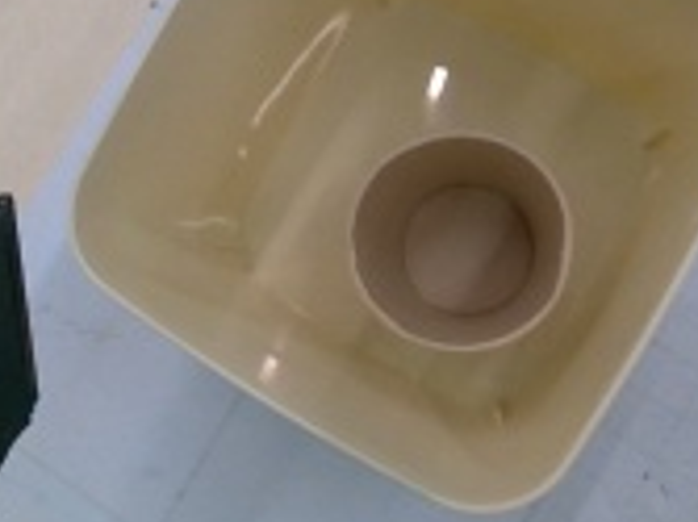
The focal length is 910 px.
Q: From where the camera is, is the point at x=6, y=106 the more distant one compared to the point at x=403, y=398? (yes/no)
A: yes
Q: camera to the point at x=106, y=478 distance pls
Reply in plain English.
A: It's roughly 400 millimeters from the lens.
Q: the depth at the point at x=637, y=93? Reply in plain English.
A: Its depth is about 348 millimeters.
